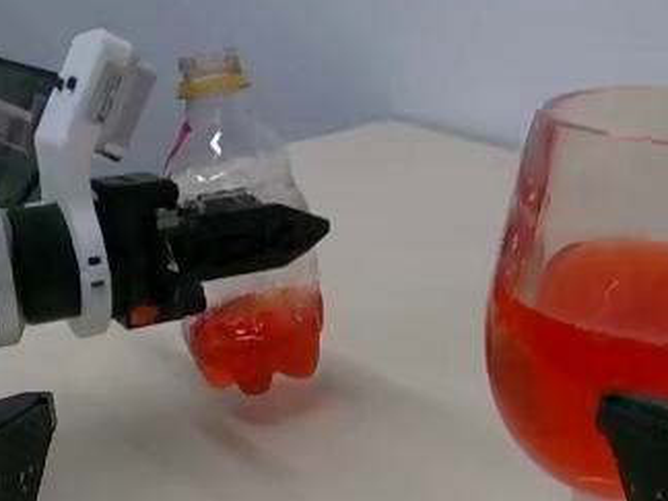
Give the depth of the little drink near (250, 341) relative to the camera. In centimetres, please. I'd estimate 40 centimetres.
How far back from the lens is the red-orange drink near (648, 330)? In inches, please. The red-orange drink near (648, 330) sits about 7 inches away.
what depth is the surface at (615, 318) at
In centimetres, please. I'd say 18 centimetres.
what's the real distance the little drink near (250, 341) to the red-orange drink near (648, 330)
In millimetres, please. About 246 millimetres apart.
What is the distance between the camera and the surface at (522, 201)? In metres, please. Estimated at 0.20 metres.
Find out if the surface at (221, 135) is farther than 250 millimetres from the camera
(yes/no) yes
